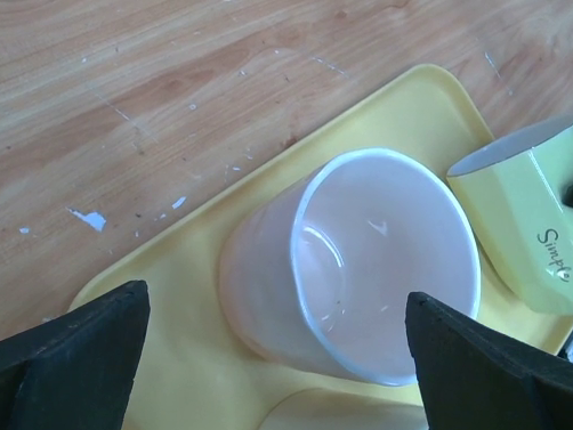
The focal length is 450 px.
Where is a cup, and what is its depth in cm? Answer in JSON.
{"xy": [561, 257], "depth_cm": 25.5}
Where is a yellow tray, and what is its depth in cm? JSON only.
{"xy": [203, 396], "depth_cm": 21.1}
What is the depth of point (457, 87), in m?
0.316
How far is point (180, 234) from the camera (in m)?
0.220
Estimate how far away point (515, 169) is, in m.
0.246
